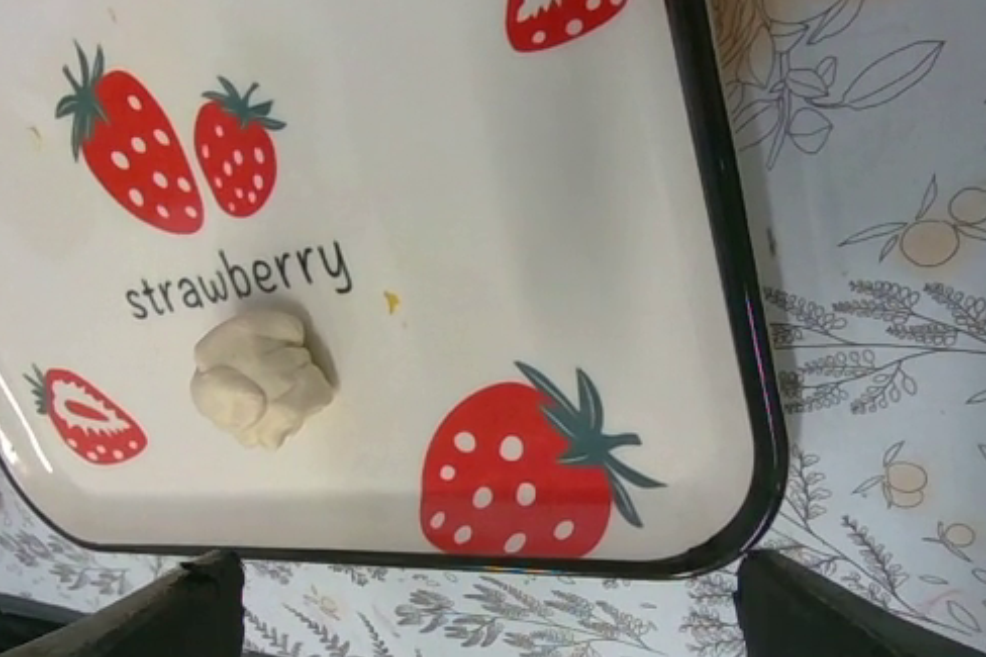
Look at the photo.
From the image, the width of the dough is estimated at 4.0 cm.
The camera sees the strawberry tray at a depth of 23.9 cm.
